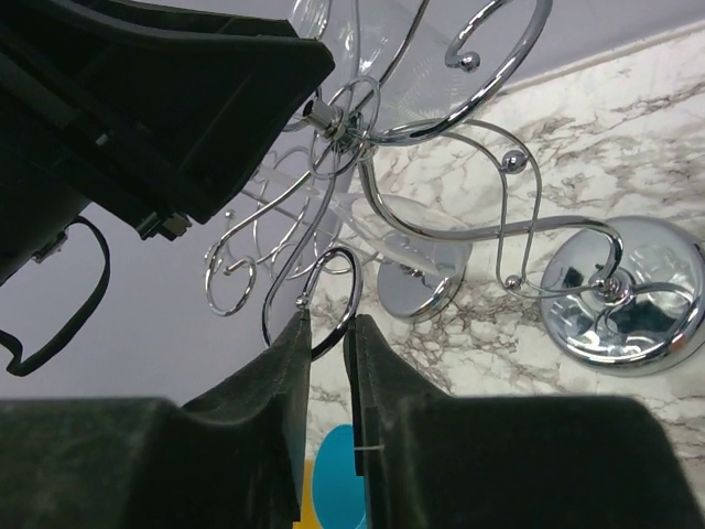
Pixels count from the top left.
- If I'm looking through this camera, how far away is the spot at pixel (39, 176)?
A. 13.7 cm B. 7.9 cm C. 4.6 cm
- A
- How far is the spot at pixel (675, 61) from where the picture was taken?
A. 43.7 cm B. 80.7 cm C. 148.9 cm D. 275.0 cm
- A
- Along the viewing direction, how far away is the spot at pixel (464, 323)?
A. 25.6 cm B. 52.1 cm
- B
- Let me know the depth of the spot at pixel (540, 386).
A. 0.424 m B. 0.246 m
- A
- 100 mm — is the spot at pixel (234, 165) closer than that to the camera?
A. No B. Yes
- A
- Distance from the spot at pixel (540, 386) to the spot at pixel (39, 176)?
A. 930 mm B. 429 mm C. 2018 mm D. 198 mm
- B
